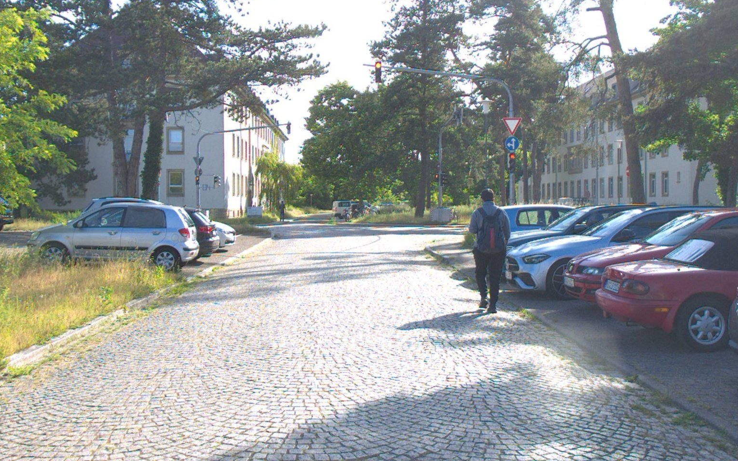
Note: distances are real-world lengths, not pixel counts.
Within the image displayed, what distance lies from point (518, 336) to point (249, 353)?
3322 mm

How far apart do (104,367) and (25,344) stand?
1349 mm

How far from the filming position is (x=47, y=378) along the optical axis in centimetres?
722

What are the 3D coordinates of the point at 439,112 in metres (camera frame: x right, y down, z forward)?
(5.13, -8.20, 56.28)

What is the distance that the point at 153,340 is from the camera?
8.93 meters

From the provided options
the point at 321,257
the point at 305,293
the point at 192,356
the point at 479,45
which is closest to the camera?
the point at 192,356

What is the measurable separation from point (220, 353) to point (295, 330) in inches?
55.0

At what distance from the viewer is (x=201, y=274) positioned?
58.9 ft

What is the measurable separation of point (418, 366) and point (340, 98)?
6846 cm

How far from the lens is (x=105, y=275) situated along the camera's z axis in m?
14.2

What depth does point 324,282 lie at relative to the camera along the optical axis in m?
14.9

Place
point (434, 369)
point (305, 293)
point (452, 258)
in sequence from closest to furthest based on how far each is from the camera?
point (434, 369), point (305, 293), point (452, 258)

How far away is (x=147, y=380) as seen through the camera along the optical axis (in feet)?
22.9

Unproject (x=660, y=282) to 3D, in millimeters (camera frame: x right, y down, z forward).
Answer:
(3159, 537, 8485)

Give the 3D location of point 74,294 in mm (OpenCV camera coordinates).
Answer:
(-4285, 885, 11229)

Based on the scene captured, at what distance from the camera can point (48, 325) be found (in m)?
9.02

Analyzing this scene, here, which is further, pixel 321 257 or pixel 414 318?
pixel 321 257

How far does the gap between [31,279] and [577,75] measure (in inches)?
1058

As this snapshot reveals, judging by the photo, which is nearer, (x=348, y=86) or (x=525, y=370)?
(x=525, y=370)

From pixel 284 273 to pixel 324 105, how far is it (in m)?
60.8

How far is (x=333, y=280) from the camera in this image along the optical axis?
1544 cm

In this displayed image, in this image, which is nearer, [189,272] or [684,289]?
[684,289]

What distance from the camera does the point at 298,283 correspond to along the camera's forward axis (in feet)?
49.0
